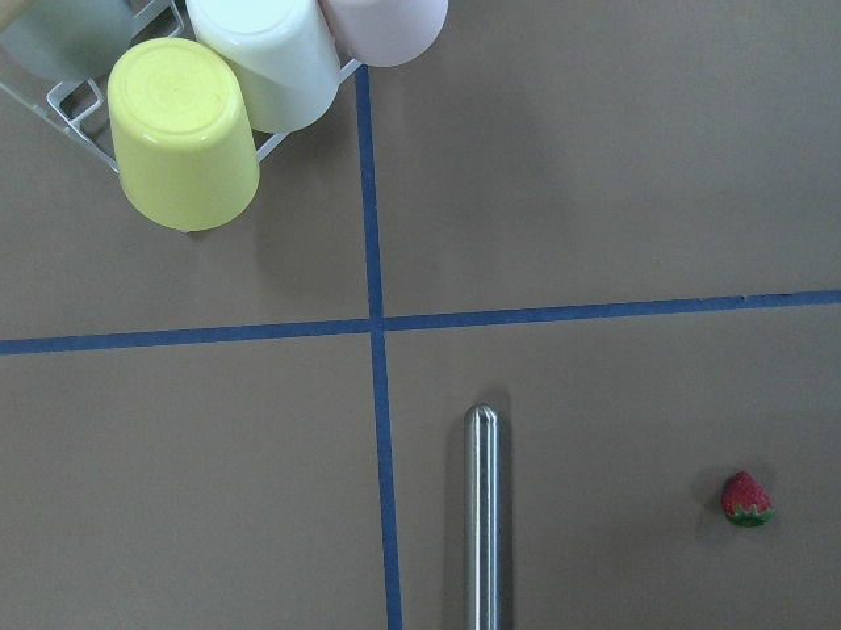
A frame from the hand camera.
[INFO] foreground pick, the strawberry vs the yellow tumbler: the yellow tumbler
